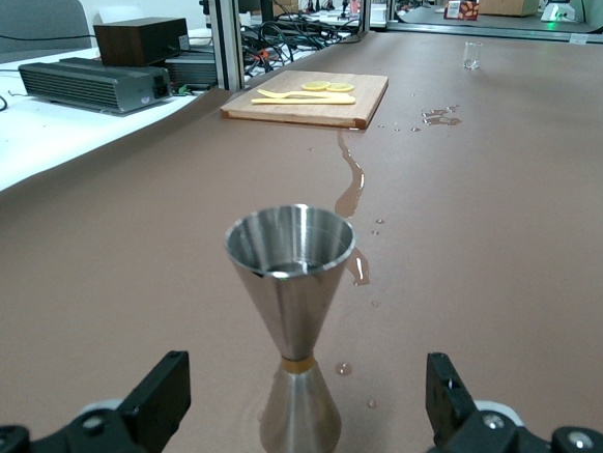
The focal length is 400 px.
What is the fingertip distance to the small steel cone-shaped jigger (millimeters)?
The gap from the gripper tips to the small steel cone-shaped jigger is around 46 millimeters.
